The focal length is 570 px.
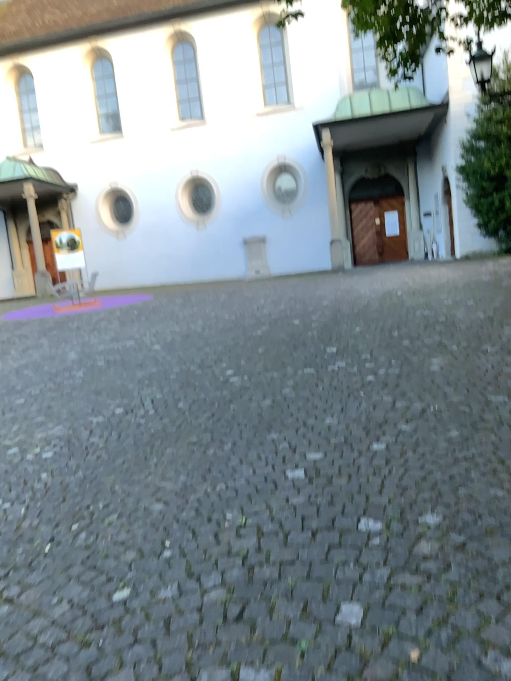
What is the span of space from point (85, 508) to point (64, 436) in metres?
1.43

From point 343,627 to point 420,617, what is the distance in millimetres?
254

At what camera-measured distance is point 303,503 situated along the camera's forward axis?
9.15ft

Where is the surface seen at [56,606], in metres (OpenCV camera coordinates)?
(-0.77, 1.06, 2.20)

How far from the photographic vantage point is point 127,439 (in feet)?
13.6

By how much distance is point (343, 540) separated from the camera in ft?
7.87

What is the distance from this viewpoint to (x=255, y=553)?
239cm

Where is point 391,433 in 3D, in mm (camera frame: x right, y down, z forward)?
(851, 626, 3547)

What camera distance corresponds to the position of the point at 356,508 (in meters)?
2.65

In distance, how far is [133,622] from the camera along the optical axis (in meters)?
2.04

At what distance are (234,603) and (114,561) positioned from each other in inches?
26.6

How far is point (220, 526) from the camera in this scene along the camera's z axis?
8.73ft

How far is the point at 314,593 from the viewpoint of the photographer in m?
2.07

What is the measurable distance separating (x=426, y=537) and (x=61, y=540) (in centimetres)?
169

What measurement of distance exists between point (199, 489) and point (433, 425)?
1509mm

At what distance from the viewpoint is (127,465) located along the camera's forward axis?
3.61 m

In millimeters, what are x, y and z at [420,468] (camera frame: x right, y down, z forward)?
(865, 704, 2969)
